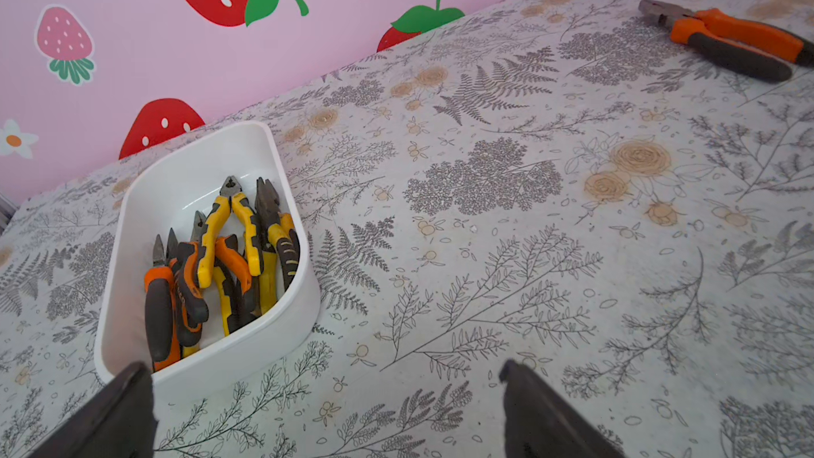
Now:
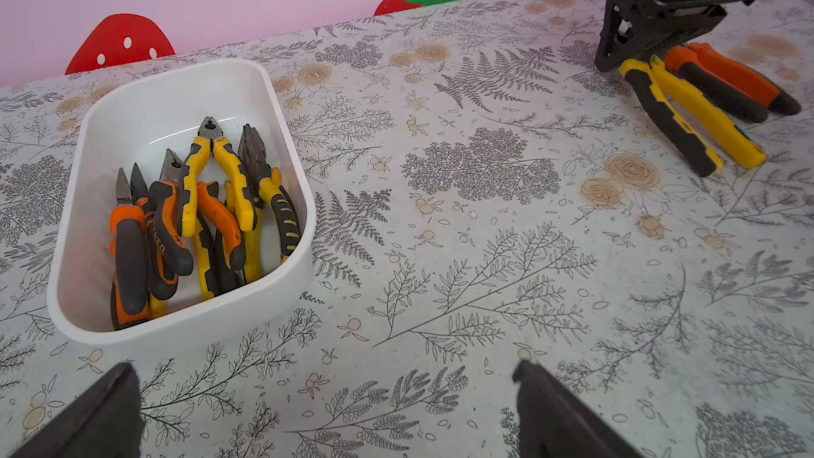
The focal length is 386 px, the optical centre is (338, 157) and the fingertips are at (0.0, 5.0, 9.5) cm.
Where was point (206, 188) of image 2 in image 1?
[224, 241]
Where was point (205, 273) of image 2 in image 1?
[228, 318]
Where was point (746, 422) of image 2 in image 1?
[780, 414]
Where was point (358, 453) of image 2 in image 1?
out of view
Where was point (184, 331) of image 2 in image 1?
[203, 372]
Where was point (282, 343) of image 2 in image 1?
[298, 375]
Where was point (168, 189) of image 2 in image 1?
[190, 248]
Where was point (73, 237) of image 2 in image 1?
[115, 301]
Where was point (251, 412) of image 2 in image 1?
[272, 443]
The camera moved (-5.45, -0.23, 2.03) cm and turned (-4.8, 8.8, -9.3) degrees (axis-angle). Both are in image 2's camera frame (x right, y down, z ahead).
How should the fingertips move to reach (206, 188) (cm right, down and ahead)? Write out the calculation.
Match in image 1: (224, 241)
Lens distortion: small
Without the rotation = (224, 241) rotated by (4.8, -8.8, 9.3) degrees = (148, 187)
Parallax in x = 148 - 206 = -58 px
Pixels from centre = 148 - 338 = -190 px
Depth = (focal length * move right - pixels from centre * move ahead) / parallax = (386 * (-5.45) - (-190) * 2.03) / (-58) = (-2103.7 - (-385.7)) / (-58) = -1718 / (-58) = 29.6 cm
Right of the camera: about -10.1 cm
Down from the camera: about 2.2 cm
Offset = (right, down, depth) - fingertips = (-10.1, 2.2, 29.6) - (0.0, 5.0, 9.5) = (-10.1, -2.8, 20.1) cm
Is that point where the fingertips would close? no
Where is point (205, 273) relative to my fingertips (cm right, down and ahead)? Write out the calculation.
Match in image 1: (228, 318)
Lens distortion: small
Without the rotation = (228, 318) rotated by (4.8, -8.8, 9.3) degrees = (142, 265)
Parallax in x = 142 - 205 = -63 px
Pixels from centre = 142 - 338 = -196 px
Depth = (focal length * move right - pixels from centre * move ahead) / parallax = (386 * (-5.45) - (-196) * 2.03) / (-63) = (-2103.7 - (-397.88)) / (-63) = -1705.82 / (-63) = 27.1 cm
Right of the camera: about -9.3 cm
Down from the camera: about 7.5 cm
Offset = (right, down, depth) - fingertips = (-9.3, 7.5, 27.1) - (0.0, 5.0, 9.5) = (-9.3, 2.5, 17.6) cm
Is that point where the fingertips would close? no
